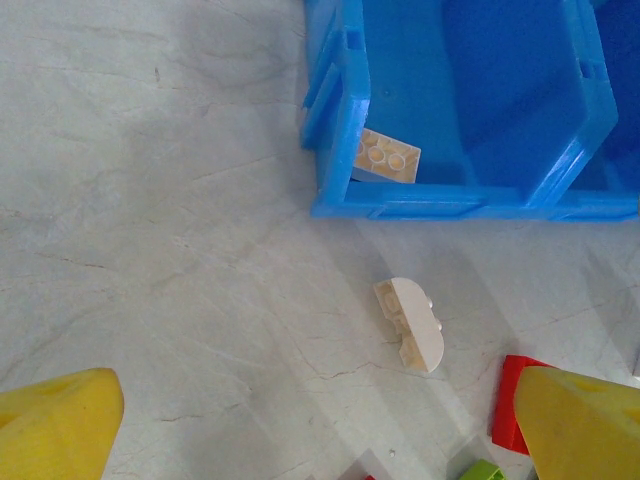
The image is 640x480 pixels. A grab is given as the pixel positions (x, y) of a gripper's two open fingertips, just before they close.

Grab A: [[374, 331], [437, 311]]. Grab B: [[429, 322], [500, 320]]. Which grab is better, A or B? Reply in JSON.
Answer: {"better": "A", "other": "finger_hits_object"}

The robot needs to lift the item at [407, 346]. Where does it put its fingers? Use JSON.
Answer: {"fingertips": [[358, 313], [449, 333]]}

